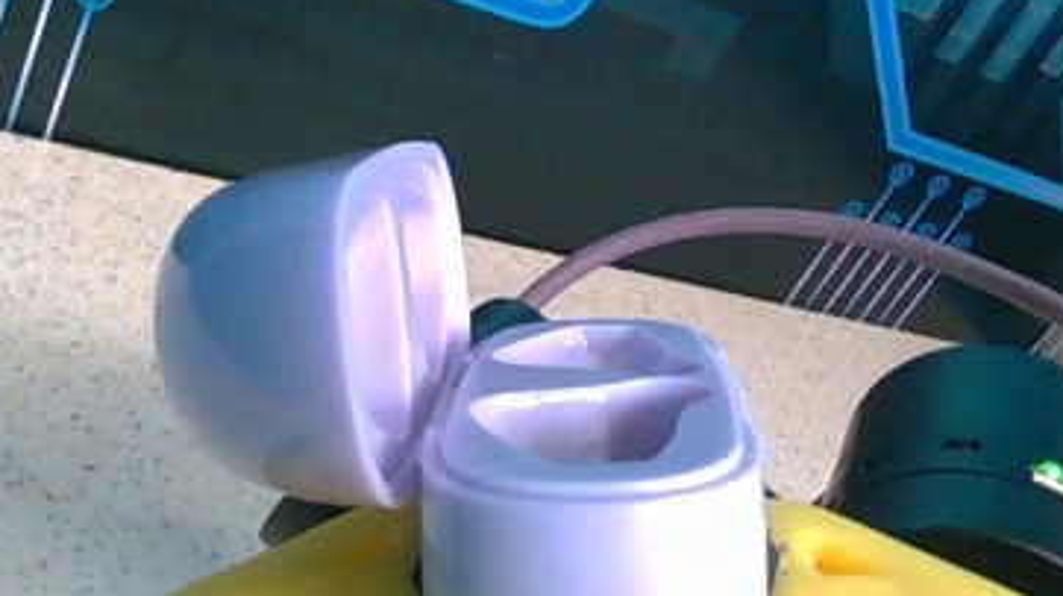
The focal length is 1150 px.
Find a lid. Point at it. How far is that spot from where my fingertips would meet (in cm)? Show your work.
Where the fingertips would meet: pixel (602, 571), depth: about 9.3 cm
Lid: pixel (309, 286), depth: about 7.3 cm
Forward = object depth - fingertip depth = 7.3 - 9.3 = -2.0 cm
Right of the fingertips: about -1.9 cm
Down from the fingertips: about -2.6 cm
Distance = sqrt(forward^2 + right^2 + down^2) = sqrt((-2.0)^2 + (-1.9)^2 + (-2.6)^2) = 3.8 cm
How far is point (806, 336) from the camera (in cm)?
80.2
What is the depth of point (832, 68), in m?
0.717
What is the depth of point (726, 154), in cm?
73.1
